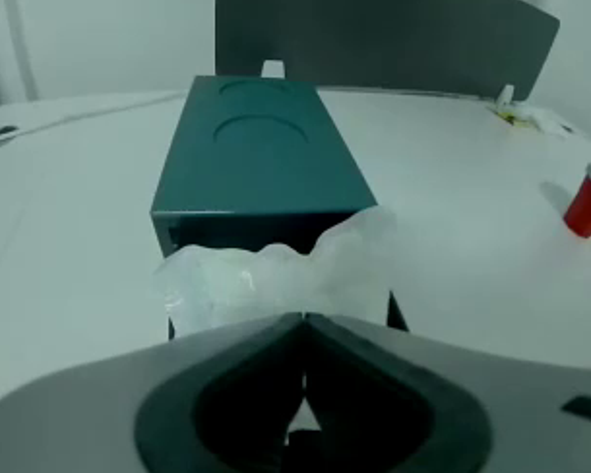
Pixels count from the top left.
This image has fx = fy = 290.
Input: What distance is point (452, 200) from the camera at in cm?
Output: 32.2
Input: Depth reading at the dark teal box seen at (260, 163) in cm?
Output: 21.6
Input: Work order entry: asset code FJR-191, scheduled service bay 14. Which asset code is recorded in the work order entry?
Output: The recorded asset code is FJR-191.
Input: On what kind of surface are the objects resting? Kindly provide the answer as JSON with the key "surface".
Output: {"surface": "white tabletop"}
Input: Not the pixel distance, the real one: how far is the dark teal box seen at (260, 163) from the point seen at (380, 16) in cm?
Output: 39.2
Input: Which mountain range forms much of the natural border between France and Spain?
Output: The Pyrenees
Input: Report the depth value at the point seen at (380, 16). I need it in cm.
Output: 38.8
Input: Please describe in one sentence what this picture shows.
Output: The picture shows a gripper in front of a dark teal box with a translucent white plastic sheet or bag at its opening, on a white surface with a red object at the right edge.
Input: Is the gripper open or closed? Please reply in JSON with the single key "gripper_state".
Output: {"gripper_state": "closed"}
